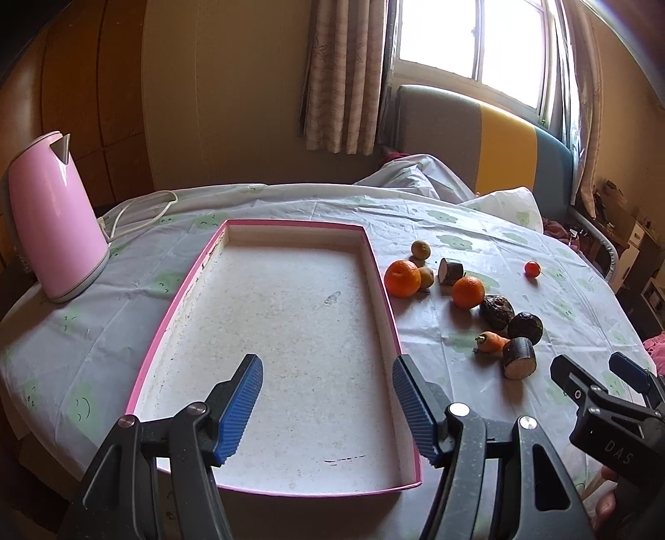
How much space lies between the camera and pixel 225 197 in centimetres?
41.8

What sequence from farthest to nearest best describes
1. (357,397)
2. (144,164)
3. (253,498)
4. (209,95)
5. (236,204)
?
1. (144,164)
2. (209,95)
3. (236,204)
4. (357,397)
5. (253,498)

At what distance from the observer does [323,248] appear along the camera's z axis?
330mm

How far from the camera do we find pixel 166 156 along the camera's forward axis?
1207mm

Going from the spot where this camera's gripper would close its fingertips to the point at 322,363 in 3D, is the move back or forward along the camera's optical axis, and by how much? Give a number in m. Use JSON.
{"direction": "forward", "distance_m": 0.071}

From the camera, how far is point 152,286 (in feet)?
0.841

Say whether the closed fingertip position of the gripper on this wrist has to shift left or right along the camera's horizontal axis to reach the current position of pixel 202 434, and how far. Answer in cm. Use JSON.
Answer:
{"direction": "left", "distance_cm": 3.9}

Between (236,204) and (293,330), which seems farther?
(236,204)

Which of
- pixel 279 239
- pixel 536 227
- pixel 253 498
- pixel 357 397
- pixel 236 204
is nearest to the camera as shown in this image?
pixel 253 498

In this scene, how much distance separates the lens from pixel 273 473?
131 mm

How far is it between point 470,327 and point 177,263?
360 millimetres

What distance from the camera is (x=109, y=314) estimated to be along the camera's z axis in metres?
0.217

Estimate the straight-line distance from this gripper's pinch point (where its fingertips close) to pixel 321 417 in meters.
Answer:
0.066

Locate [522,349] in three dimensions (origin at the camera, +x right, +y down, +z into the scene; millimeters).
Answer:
(181, 55, 182)

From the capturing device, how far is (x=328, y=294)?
10.40 inches

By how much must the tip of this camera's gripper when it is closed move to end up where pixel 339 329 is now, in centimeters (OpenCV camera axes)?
(1.2, 0.1, 10.0)

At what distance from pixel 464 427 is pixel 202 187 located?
585 mm

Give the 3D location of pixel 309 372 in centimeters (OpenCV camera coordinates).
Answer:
(-1.3, 6.5, 19.4)

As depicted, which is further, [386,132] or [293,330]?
[386,132]

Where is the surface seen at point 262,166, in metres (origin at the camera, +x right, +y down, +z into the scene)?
(-0.351, -0.669, 1.238)

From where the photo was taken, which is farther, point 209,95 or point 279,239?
point 209,95

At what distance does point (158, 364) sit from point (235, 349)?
2.69 inches

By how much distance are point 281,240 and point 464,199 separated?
0.719 meters

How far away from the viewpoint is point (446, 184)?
2.474 feet

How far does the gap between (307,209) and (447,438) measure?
0.401 metres

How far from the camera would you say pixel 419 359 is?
0.696 feet

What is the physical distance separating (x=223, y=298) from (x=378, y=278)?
0.158m
